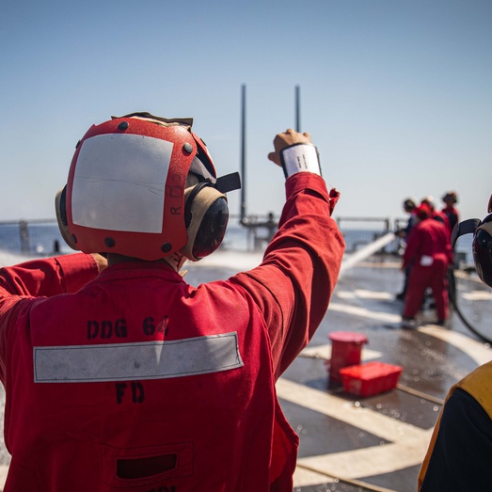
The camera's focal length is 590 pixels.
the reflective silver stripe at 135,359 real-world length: 0.26 m
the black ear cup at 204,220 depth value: 0.82 m
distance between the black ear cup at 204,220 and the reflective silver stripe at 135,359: 0.22 m
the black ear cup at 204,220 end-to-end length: 0.11 m
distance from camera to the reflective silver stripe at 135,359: 0.73 m
